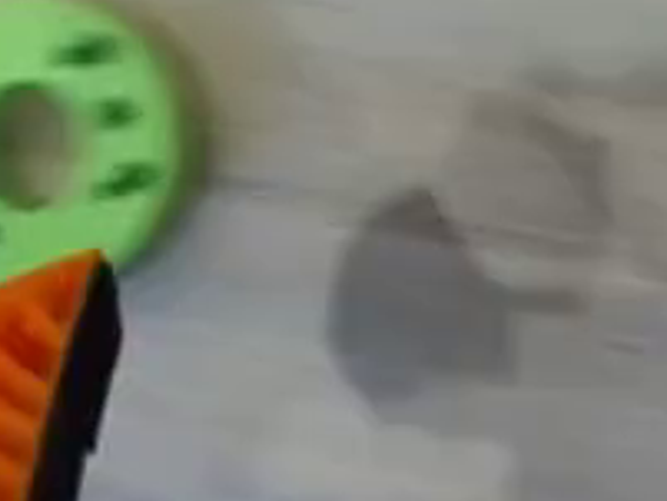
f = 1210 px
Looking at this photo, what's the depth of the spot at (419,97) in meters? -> Close to 0.360 m.
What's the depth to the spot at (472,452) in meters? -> 0.361 m, roughly.
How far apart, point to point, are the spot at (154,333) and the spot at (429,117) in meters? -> It's about 0.108 m.
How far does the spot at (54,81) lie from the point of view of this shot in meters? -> About 0.360 m from the camera.
